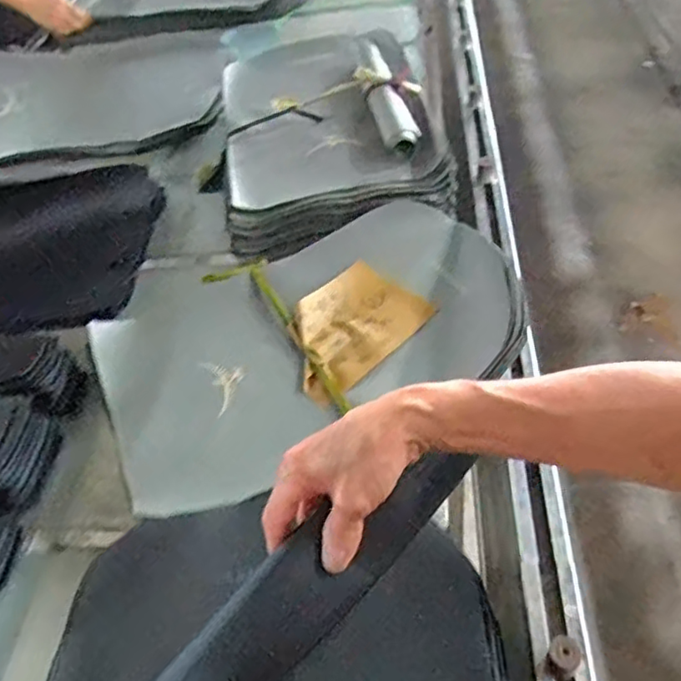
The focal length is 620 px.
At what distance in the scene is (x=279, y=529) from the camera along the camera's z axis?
1.394ft

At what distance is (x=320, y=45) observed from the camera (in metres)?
1.134

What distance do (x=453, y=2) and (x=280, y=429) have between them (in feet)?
3.846

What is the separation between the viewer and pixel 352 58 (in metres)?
1.102

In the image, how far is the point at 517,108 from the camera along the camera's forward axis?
2.467 meters

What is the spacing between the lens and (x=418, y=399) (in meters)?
0.388

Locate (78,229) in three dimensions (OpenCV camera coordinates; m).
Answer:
(-0.410, -0.173, 0.977)

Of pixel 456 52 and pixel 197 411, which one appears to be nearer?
pixel 197 411

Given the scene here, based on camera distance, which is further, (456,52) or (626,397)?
(456,52)

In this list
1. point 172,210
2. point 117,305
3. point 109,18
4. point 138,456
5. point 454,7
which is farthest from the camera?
point 109,18

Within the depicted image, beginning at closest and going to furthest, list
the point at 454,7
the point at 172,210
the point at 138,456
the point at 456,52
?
1. the point at 138,456
2. the point at 172,210
3. the point at 456,52
4. the point at 454,7

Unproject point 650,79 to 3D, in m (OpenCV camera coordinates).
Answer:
(1.230, -1.034, 2.474)

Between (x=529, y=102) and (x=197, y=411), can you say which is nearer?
(x=197, y=411)

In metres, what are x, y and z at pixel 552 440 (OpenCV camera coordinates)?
(0.130, 0.061, 0.383)

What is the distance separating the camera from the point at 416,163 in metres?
0.878

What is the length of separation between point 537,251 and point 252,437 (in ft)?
4.033

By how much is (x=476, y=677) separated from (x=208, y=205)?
2.529 feet

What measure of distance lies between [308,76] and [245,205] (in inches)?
18.16

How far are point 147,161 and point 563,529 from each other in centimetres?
91.4

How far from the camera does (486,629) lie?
1.486 feet

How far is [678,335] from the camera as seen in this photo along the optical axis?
5.155 feet

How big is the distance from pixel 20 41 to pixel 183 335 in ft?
3.777

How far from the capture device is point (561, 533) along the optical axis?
1.849 feet
